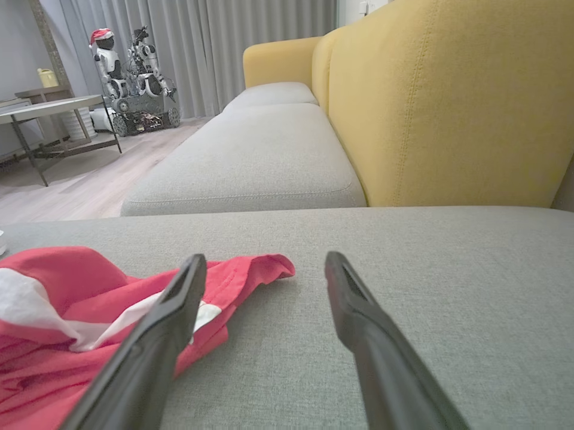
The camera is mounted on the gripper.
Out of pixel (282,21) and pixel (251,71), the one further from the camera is pixel (282,21).
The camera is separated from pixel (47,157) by 2.28 meters.
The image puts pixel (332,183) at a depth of 0.64 meters.
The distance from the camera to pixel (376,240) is 0.36 meters.
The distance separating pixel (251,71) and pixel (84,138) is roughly 1.86 meters.
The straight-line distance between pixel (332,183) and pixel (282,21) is 3.36 meters.
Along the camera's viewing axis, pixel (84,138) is 2.95 meters out.
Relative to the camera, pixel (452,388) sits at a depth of 0.20 meters.
